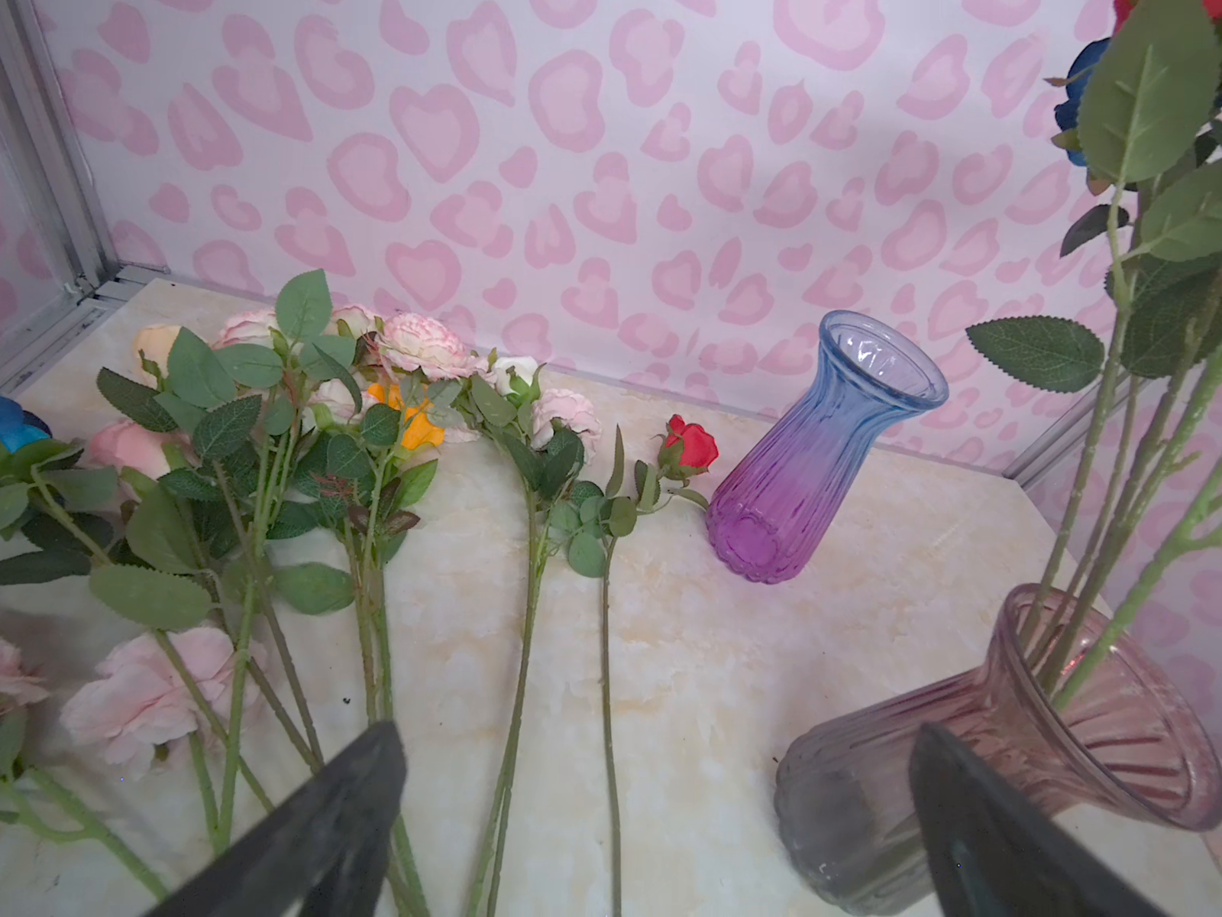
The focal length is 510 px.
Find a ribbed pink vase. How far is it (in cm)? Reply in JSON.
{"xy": [1121, 753], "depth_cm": 23.5}
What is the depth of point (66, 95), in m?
0.416
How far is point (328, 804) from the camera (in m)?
0.074
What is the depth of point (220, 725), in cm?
25.9
